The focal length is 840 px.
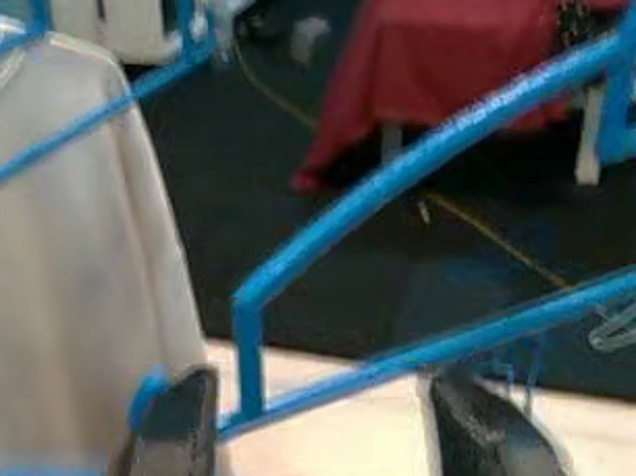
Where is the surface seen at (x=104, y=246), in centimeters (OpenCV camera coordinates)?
(-11.8, 0.5, 45.7)

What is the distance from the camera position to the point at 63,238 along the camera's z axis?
1.443 feet

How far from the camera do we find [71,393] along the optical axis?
0.467m

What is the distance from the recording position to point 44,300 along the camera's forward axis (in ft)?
1.452

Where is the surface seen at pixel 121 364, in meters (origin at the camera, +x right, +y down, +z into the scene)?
(-0.116, 0.075, 0.484)

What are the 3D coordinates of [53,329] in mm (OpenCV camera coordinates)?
(-147, 51, 451)

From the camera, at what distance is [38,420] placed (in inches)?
17.98

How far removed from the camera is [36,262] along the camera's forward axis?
1.427 feet

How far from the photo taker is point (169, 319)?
19.56 inches

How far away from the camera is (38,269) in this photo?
0.437 m

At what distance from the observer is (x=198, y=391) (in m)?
0.095

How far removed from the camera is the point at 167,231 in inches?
19.16
